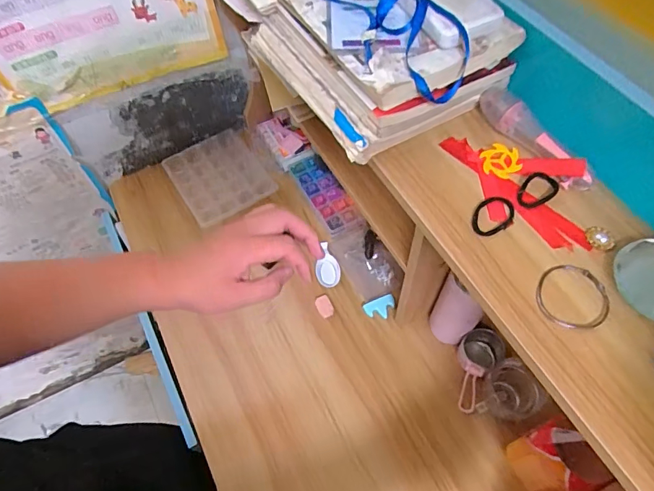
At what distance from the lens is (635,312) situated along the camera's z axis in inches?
13.71

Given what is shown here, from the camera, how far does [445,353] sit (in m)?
0.719

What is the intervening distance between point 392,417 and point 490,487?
169 millimetres

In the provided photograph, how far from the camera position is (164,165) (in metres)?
0.928

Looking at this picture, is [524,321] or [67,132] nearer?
[524,321]

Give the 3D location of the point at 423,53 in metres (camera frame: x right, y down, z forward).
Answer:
(0.092, -0.182, 0.430)

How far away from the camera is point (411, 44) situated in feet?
1.390

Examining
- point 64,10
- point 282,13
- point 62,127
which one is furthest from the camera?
point 62,127

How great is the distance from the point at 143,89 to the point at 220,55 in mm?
154

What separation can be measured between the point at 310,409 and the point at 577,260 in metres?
0.491

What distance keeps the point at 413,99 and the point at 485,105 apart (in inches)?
3.67

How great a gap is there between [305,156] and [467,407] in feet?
1.830

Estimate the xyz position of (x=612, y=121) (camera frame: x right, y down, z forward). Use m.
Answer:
(0.299, -0.129, 0.468)

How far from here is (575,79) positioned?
458 millimetres

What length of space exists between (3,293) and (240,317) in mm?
431

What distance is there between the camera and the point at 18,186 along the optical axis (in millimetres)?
826

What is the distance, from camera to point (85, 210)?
936mm

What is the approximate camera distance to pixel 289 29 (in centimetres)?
51.7

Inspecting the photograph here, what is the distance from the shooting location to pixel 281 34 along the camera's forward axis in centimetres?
53.0

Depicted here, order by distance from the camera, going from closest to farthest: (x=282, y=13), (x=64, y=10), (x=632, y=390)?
(x=632, y=390), (x=282, y=13), (x=64, y=10)

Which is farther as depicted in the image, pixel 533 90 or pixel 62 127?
pixel 62 127

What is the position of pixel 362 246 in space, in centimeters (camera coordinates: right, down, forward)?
(6.6, 0.3, 82.3)

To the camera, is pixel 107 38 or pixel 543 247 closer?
pixel 543 247
